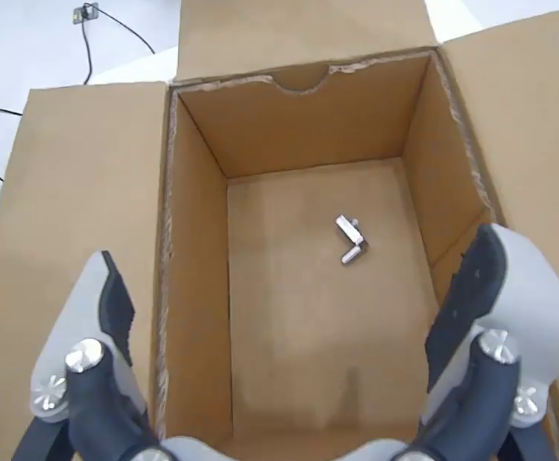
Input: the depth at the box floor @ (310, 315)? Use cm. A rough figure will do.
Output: 37 cm
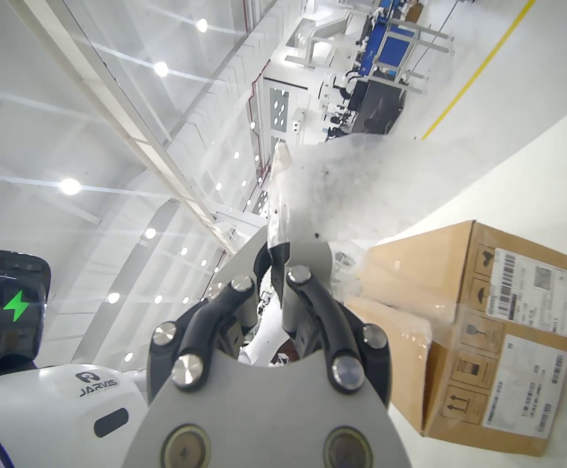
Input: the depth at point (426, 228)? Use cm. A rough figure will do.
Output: 58 cm
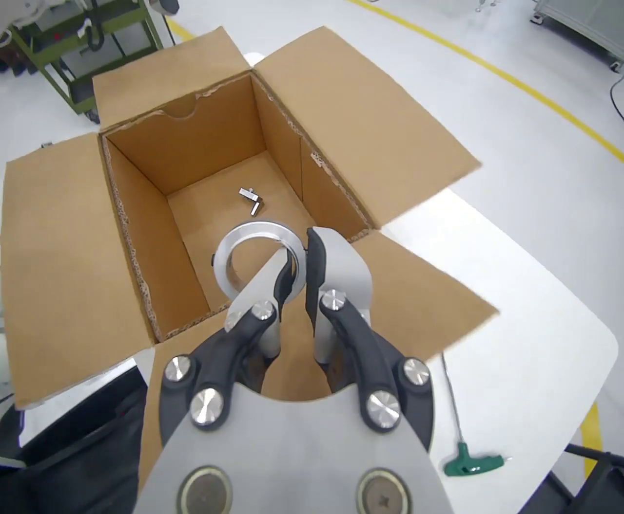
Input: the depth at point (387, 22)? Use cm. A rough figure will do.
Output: 184 cm
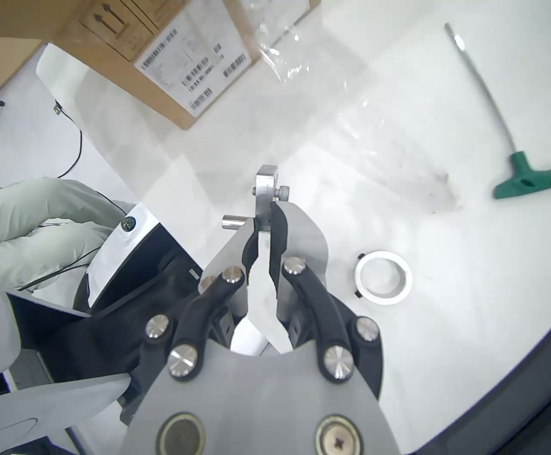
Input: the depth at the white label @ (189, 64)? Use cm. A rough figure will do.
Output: 21 cm
